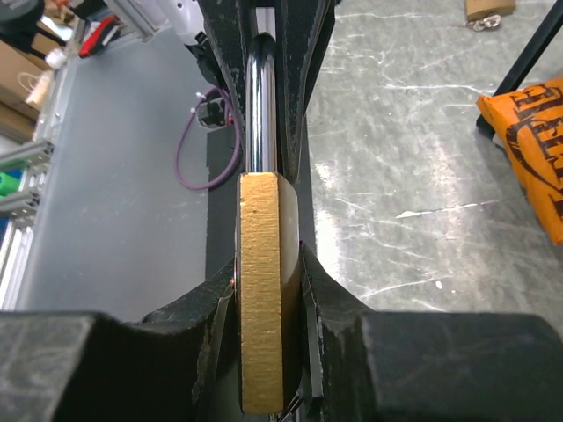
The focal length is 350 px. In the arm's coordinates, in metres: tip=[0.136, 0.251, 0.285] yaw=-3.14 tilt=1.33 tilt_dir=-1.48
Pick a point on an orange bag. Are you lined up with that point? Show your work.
Orange bag: at (526, 118)
Going straight down, the gripper lands at: (370, 325)
Error right in the picture: about 0.180 m
Error up in the picture: about 0.181 m
Picture right, in the arm's axes = (cos(yaw), sin(yaw)) = (cos(-3.14), sin(-3.14)) = (-1.000, -0.002)
Picture up, in the arm's axes = (-sin(yaw), cos(yaw)) = (0.002, -1.000)
Move = error right * picture right + error up * picture up = 0.180 * (-1.000, -0.002) + 0.181 * (0.002, -1.000) = (-0.180, -0.181) m
New position = tip + move = (0.136, 0.251) + (-0.180, -0.181) = (-0.044, 0.070) m
Length of the move = sqrt((-0.180)^2 + (-0.181)^2) = 0.255 m
Lined up (within 0.02 m)? 0.255 >= 0.02, so no
